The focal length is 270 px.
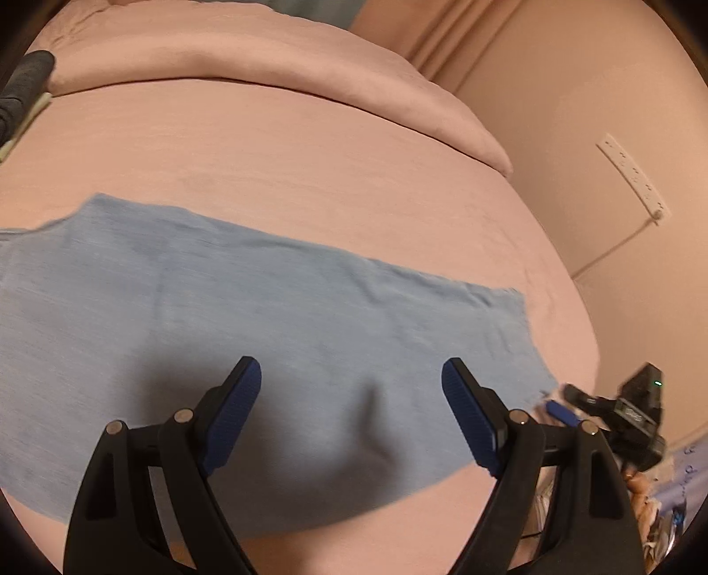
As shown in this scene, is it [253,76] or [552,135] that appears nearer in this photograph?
[253,76]

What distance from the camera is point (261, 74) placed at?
0.323 metres

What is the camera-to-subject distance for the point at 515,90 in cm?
91.4

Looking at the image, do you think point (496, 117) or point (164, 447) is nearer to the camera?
point (164, 447)

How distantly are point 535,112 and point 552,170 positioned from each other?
1.026 feet

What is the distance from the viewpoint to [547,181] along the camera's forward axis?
962 millimetres

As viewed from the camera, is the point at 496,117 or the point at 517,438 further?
the point at 496,117

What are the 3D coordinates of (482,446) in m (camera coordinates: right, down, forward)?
(0.040, 0.049, 0.068)

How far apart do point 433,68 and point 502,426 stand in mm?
1608

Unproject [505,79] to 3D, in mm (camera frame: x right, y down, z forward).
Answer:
(789, -1096, 928)

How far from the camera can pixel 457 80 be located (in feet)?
3.564

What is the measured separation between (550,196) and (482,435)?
134.8 cm

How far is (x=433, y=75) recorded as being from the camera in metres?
1.100

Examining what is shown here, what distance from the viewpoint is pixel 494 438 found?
63mm

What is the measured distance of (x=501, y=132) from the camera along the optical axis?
1.061 metres

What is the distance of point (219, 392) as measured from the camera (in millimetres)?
78
